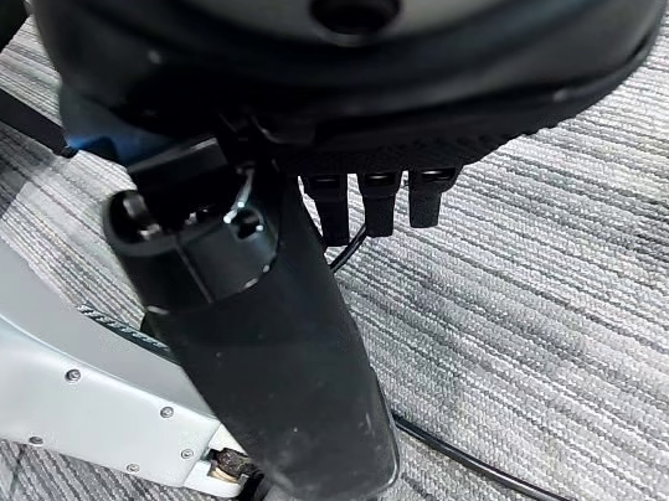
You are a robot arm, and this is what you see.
From this vantage point, how far off is pixel 487,15, in cm? Round it. Just the number.
Answer:
4
From this vantage point, how far off is pixel 169,334, in cm? Round it. Just the number.
Answer:
7
From this vantage point, how far off is pixel 278,360, in cm? Round it. Just the number.
Answer:
7
From this vantage point, how far off is pixel 335,144, in cm? Round it. Just the number.
Answer:
6
From this vantage point, how far off is pixel 272,411, in cm? Round it. Just the number.
Answer:
8
From this vantage point, how far off is pixel 323,146, in cm? Round it. Just the number.
Answer:
6
